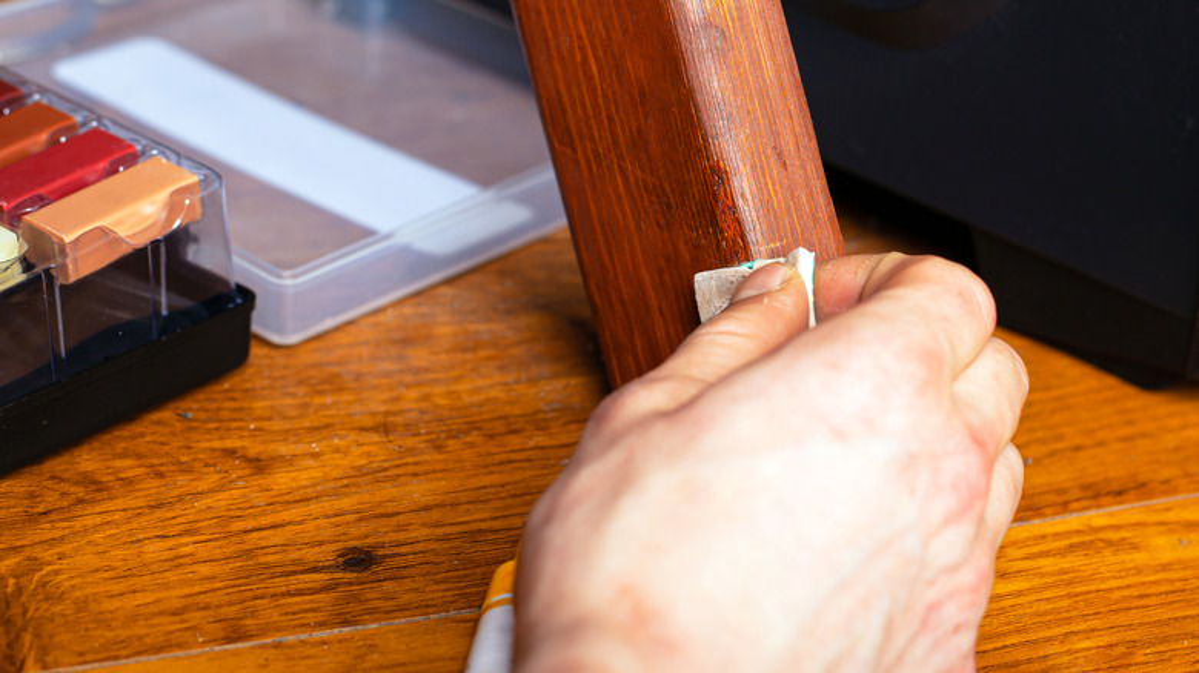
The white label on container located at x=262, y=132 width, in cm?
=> 2.2 cm.
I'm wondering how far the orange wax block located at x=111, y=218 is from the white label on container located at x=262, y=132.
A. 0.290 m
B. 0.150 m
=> B
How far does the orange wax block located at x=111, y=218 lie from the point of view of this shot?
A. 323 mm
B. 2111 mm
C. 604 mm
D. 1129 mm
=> A
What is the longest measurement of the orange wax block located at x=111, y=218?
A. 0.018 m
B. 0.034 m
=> B
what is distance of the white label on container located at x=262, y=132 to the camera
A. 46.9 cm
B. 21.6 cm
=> A
